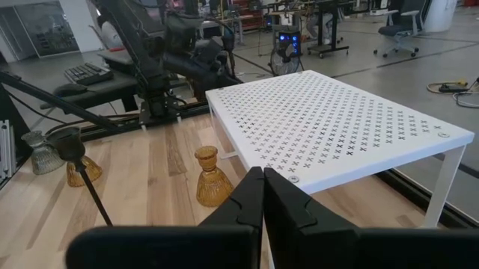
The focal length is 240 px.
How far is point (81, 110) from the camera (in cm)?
67.3
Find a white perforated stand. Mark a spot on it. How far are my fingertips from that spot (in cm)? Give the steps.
Where the fingertips would meet: at (263, 177), depth ≈ 10.9 cm
White perforated stand: at (310, 127), depth ≈ 29.2 cm
Forward = object depth - fingertip depth = 29.2 - 10.9 = 18.3 cm
Right of the fingertips ≈ 7.4 cm
Down from the fingertips ≈ -2.9 cm
Distance = √(forward² + right² + down²) = √(18.3² + 7.4² + (-2.9)²) = 20.0 cm
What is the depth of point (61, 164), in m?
0.588
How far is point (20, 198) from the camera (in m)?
0.491
